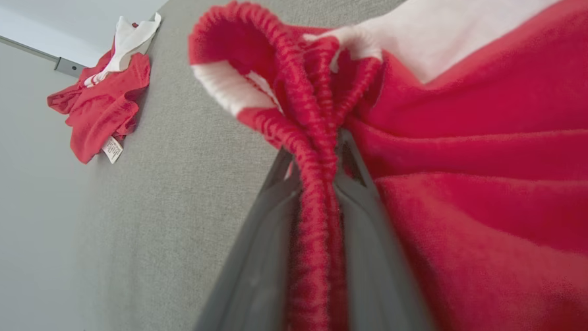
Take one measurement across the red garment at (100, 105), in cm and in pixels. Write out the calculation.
Actual size: about 12.5 cm
Endpoints: (72, 126), (149, 69)
Size in pixels = sqrt((149 - 72)^2 + (126 - 69)^2) = 96 px
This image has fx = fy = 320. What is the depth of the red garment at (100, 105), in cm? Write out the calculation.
Depth = focal length * actual size / size in pixels = 320 * 12.5 / 96 = 41.7 cm
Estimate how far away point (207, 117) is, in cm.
25.8
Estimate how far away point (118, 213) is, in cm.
34.4
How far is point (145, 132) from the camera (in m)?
0.344
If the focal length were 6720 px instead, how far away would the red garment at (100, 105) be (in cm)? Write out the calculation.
Depth = focal length * actual size / size in pixels = 6720 * 12.5 / 96 = 875.0 cm
